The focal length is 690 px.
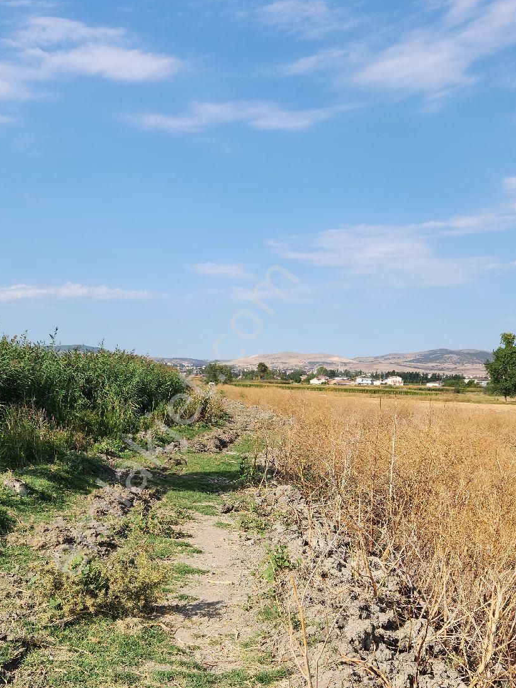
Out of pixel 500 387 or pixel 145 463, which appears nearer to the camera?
pixel 145 463

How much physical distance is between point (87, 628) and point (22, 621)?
493 mm

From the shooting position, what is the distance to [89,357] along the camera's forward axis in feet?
61.7

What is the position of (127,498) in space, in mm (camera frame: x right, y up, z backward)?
(-1784, -2123, -9148)

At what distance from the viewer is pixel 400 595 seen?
18.3 ft

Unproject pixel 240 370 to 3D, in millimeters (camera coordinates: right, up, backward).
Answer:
(-1909, -3006, -72258)

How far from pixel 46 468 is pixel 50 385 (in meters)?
4.81

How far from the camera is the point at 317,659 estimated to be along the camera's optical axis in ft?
14.7

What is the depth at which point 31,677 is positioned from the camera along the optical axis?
13.3 ft

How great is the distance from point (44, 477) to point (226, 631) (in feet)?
15.5

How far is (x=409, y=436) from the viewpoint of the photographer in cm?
1134

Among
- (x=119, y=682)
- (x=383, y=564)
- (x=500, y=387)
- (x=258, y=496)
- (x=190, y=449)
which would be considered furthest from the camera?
(x=500, y=387)

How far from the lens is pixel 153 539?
766 cm

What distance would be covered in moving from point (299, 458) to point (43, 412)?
4.71 meters

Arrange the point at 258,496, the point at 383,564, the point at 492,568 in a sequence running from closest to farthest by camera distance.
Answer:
the point at 492,568 < the point at 383,564 < the point at 258,496

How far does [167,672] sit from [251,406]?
28.3 meters

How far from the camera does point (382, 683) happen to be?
3.97 meters

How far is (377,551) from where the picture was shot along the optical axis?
7.02 meters

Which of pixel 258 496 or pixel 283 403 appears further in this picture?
pixel 283 403

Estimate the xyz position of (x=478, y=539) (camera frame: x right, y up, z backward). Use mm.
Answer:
(1710, -1547, -5444)

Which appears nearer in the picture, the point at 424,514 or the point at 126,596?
the point at 126,596

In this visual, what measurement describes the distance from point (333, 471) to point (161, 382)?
15.8 metres

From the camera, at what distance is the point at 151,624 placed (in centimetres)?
526
